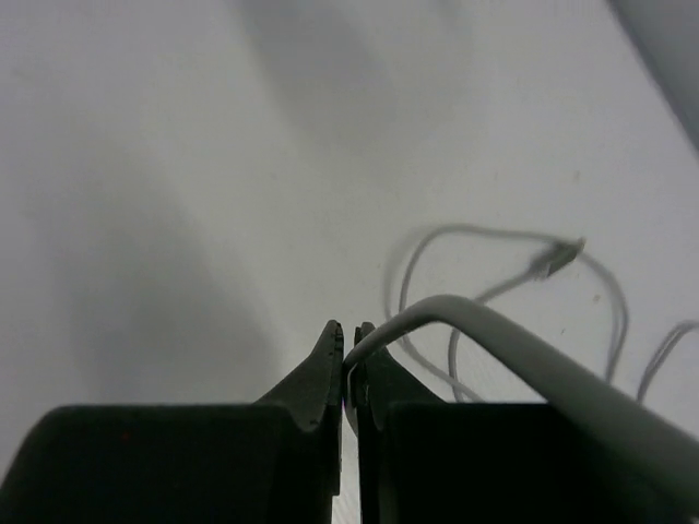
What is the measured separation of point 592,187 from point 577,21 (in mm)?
179

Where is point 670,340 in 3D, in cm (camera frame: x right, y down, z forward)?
(26.4, 6.1, 35.1)

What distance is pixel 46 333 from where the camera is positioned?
0.23 meters

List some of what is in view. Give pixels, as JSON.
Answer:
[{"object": "cable", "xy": [513, 344]}]

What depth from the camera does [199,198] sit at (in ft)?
0.89

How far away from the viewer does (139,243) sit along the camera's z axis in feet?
0.83

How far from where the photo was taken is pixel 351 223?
0.30 meters

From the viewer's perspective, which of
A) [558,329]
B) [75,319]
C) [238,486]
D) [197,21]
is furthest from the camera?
[558,329]

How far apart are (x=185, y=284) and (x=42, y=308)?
0.07 m

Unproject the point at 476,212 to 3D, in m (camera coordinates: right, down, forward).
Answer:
(0.095, -0.041, 0.328)

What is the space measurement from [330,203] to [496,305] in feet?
0.47

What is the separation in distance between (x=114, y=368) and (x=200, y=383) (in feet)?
0.15

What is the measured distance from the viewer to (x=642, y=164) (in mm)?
392

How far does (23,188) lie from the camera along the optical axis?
0.24 m

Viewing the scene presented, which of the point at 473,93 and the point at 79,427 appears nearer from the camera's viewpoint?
the point at 79,427

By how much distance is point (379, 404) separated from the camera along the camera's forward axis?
7.8 centimetres

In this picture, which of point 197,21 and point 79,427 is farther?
point 197,21

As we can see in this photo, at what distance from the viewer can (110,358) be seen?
235 millimetres
